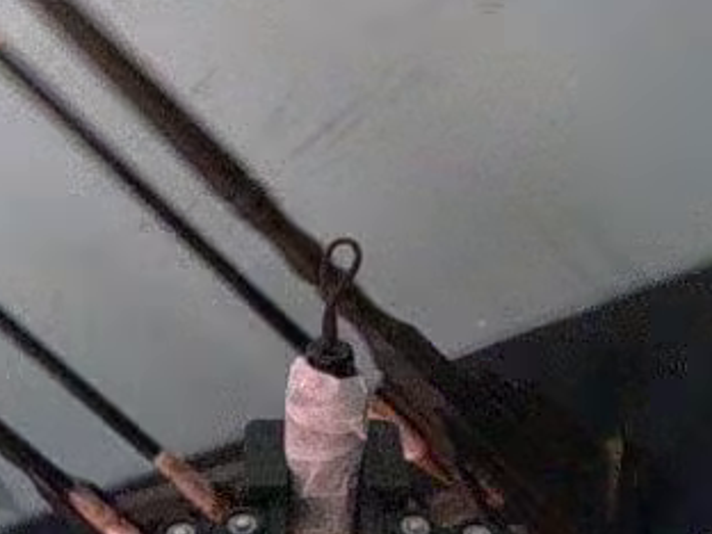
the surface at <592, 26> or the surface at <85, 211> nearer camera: the surface at <592, 26>
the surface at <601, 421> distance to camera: 427 mm
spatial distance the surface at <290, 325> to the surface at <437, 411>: 56 mm
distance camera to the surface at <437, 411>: 307 mm
